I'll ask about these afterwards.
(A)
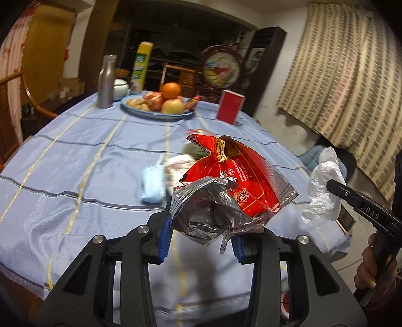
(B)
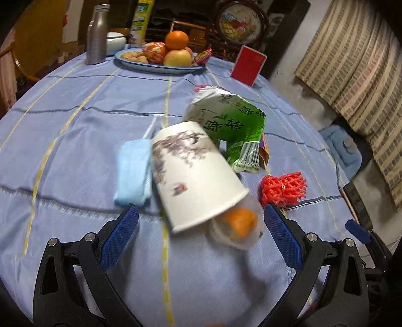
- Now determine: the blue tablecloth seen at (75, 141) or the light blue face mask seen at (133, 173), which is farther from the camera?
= blue tablecloth
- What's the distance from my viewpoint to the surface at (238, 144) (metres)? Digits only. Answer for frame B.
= 0.161
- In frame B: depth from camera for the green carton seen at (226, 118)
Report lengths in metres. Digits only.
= 0.154
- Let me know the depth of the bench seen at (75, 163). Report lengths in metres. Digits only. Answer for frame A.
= 0.225
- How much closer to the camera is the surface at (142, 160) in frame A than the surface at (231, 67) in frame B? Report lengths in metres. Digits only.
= 0.345
